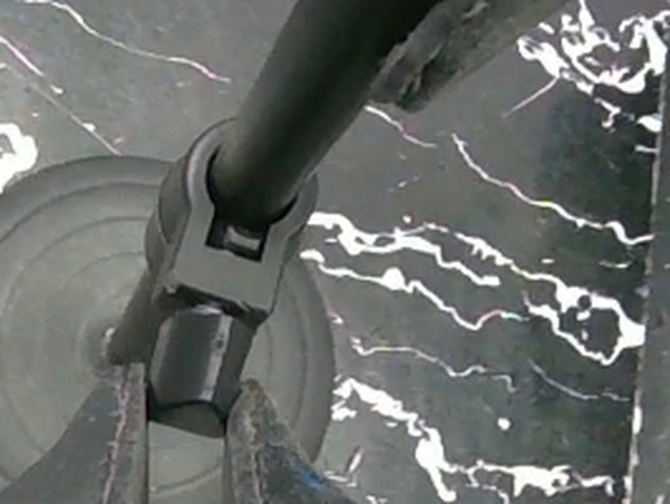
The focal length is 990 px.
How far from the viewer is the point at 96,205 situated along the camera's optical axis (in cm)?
27.3

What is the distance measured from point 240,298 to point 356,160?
208mm

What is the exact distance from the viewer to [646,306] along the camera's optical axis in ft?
1.23

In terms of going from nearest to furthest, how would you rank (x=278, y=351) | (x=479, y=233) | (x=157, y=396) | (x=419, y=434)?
(x=157, y=396) → (x=278, y=351) → (x=419, y=434) → (x=479, y=233)

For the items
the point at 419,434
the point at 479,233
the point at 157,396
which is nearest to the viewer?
the point at 157,396

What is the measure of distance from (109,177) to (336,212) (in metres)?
0.08

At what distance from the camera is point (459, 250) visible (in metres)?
0.34

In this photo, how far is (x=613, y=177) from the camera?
0.38 metres

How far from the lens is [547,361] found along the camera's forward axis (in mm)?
347

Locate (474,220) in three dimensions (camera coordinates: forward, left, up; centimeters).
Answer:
(34.7, -4.7, 1.1)

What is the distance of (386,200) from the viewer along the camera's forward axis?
0.33m

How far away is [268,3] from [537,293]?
5.31 inches

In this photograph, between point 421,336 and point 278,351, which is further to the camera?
point 421,336

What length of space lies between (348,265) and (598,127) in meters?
0.12

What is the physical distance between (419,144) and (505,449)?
0.10 meters

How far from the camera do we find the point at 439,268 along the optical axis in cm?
33.6

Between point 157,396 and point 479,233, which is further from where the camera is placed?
point 479,233

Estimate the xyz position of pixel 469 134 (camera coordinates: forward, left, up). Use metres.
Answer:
(0.355, -0.046, 0.041)

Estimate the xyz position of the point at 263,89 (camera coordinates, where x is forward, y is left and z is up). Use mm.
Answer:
(106, 8, 17)

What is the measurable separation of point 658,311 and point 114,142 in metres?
0.21

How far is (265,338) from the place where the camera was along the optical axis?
0.29 meters

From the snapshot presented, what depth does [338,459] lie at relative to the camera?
30.2 cm
